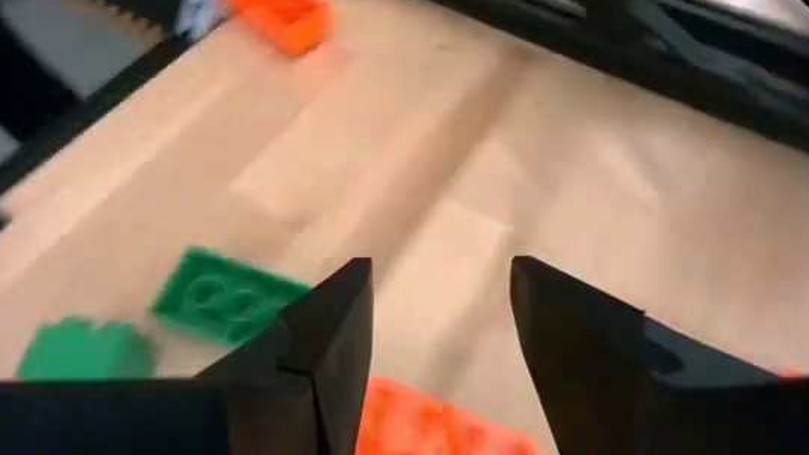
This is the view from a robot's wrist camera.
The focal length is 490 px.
- If the orange-red block at (431, 424) were turned to face the green block at (228, 295), would it be facing to the right or left in the photo?
= left
- If we keep only the pixel columns to the right of the orange-red block at (431, 424)'s center, is the green block at (228, 295)'s center kept?
= no
- If y coordinates were measured upward from the bottom edge of the photo, which of the orange-red block at (431, 424) or the green block at (228, 295) would have the larger y?
= the green block
